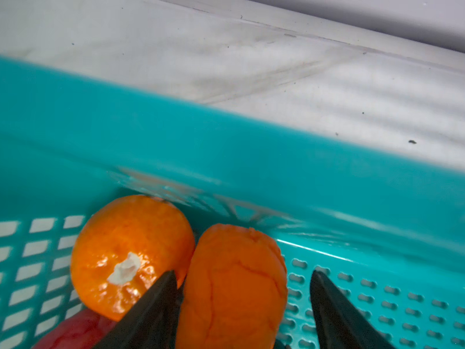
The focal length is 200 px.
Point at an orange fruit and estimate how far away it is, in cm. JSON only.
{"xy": [235, 286], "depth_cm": 7.8}
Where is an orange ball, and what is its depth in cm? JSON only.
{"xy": [136, 241], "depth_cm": 9.5}
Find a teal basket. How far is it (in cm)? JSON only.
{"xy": [417, 290], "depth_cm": 12.7}
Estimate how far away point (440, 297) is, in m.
0.13
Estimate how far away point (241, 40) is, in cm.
14.3
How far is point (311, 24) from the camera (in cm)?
14.6
